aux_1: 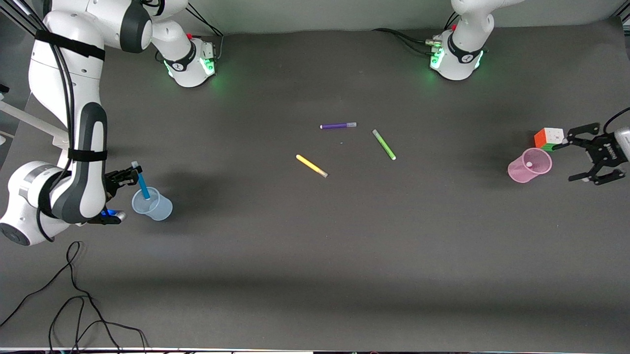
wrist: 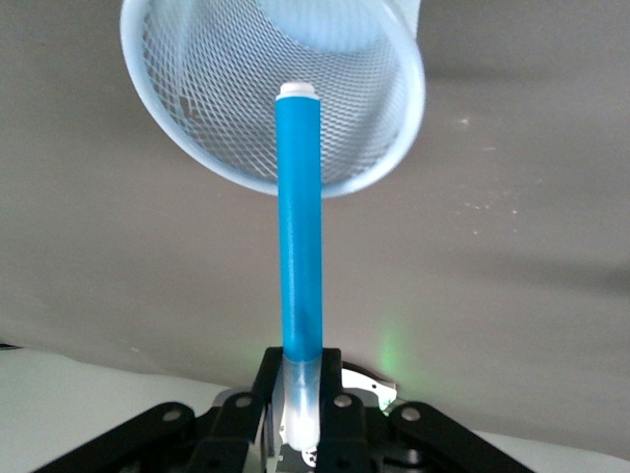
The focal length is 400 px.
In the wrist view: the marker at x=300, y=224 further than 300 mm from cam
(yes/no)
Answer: no
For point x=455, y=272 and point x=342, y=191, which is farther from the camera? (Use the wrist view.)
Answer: point x=455, y=272
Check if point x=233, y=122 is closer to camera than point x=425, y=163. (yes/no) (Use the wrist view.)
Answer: yes
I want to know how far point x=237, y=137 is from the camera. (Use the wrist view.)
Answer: about 157 mm
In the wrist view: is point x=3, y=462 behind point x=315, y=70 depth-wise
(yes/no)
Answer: yes
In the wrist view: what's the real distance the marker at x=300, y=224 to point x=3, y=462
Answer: about 1050 mm
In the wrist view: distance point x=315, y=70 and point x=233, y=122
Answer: about 58 mm
